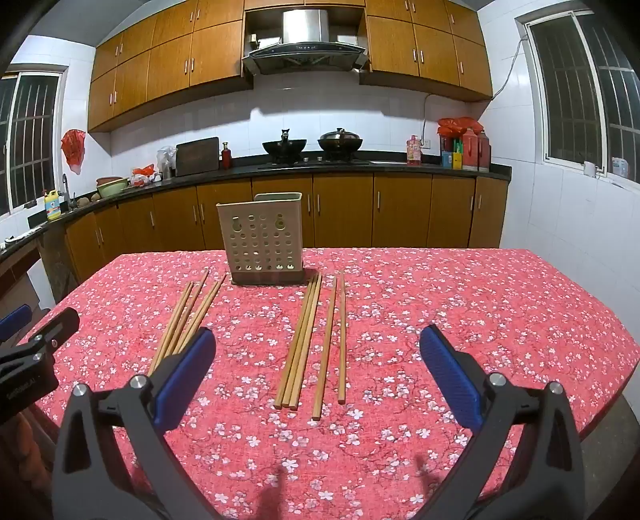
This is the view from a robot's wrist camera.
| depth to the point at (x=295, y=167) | 54.8 in |
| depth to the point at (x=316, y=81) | 63.7 in |
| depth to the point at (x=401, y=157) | 74.3 in |
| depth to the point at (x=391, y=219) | 61.0 in |
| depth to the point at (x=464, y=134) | 59.6 in |
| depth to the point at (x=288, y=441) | 6.5 in |
